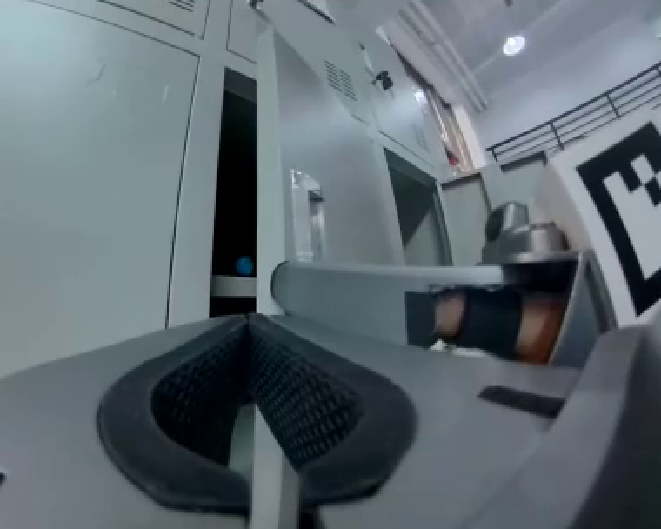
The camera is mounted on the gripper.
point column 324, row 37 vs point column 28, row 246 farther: Point column 324, row 37.
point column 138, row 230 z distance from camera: 13.9 cm.
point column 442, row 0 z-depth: 275.8 cm.
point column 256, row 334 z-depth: 10.4 cm.
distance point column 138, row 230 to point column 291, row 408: 13.8 cm.
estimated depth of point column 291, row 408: 9.2 cm.
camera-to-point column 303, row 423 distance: 8.9 cm.
